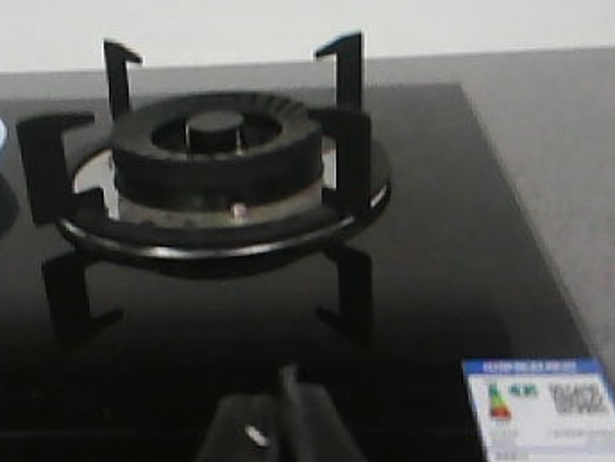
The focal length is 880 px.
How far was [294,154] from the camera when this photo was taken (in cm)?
42.4

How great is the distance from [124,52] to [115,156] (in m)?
0.096

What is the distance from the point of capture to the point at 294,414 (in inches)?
4.12

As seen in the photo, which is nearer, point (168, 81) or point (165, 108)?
point (165, 108)

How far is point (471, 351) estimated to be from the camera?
1.028 ft

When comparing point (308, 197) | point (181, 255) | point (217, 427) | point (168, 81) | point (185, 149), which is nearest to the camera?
point (217, 427)

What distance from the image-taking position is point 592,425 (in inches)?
10.81

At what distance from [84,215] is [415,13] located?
38.8 centimetres

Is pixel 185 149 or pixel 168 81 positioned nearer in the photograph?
pixel 185 149

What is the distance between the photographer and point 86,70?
719mm

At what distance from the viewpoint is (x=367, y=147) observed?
1.256 ft

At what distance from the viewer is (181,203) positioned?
1.352 feet

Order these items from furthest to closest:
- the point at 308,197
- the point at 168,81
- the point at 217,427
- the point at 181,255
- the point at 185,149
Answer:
the point at 168,81
the point at 185,149
the point at 308,197
the point at 181,255
the point at 217,427

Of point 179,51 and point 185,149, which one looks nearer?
point 185,149

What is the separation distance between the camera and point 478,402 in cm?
28.7

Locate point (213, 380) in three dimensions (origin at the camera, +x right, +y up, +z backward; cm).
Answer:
(-3.2, -5.2, -30.3)

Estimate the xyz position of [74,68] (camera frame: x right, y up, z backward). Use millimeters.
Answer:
(-194, 135, -723)

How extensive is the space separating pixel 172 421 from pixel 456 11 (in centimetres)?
50.7

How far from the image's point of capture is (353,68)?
50.2 centimetres

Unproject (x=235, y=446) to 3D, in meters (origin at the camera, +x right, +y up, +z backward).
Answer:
(-0.008, -0.023, -0.096)

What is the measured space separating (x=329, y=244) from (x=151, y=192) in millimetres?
91

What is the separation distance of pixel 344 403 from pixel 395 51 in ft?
1.567
